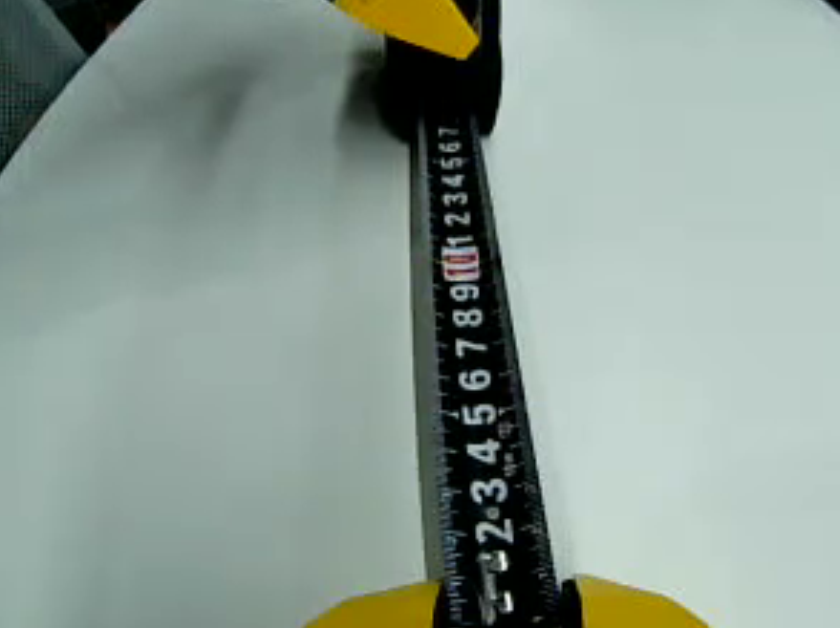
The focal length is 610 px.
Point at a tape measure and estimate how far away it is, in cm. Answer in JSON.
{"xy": [491, 563], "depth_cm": 11.3}
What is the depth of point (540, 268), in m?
0.196
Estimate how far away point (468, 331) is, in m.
0.158
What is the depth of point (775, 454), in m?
0.154
